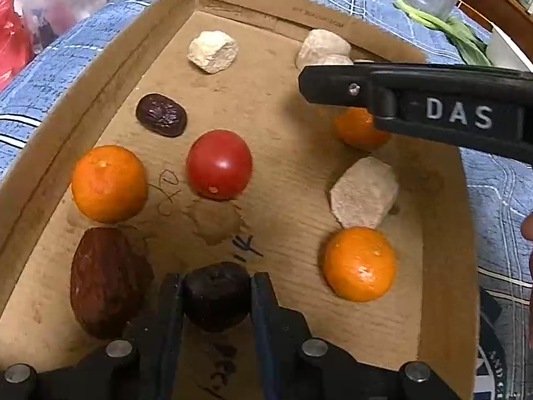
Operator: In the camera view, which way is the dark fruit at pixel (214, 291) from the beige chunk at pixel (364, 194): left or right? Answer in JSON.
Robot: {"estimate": "left"}
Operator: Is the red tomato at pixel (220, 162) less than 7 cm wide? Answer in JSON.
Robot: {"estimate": true}
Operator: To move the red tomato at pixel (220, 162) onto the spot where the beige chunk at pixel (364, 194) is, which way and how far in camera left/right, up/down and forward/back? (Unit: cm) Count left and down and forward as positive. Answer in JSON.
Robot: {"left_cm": -6.7, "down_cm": 1.3, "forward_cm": 0.5}
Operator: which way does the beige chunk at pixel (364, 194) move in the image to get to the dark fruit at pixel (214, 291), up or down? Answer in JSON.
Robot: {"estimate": "down"}
